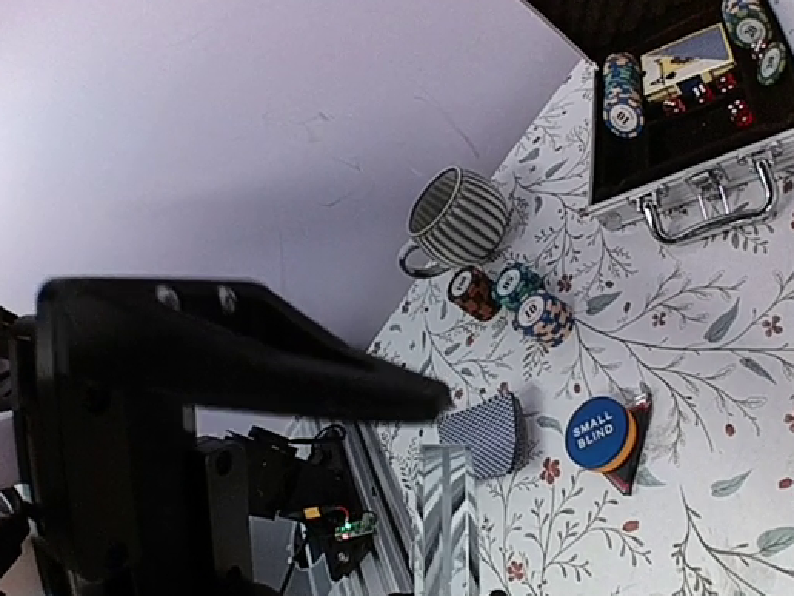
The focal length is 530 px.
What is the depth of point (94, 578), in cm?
9.9
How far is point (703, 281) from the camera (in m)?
0.329
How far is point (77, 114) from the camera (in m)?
0.472
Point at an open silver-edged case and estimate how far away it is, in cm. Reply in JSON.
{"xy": [700, 194], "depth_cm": 34.6}
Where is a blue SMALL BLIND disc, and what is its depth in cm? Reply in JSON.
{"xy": [600, 424], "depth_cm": 32.9}
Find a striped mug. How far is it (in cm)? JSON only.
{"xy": [457, 222], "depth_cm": 50.5}
